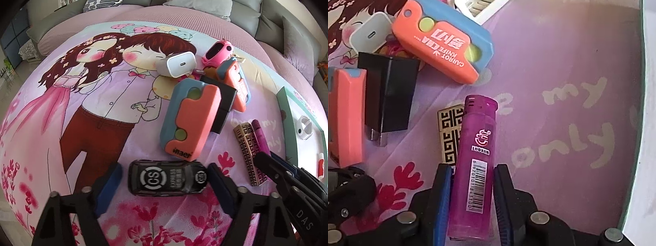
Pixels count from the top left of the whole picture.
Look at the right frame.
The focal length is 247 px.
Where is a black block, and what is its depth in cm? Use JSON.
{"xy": [389, 97], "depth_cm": 15.1}
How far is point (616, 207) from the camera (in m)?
0.104
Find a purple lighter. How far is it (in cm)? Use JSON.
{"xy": [473, 168], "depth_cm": 11.4}
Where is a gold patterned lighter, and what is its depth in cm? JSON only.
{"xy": [448, 130], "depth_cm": 14.8}
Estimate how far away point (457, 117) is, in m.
0.149
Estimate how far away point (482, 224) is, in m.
0.101
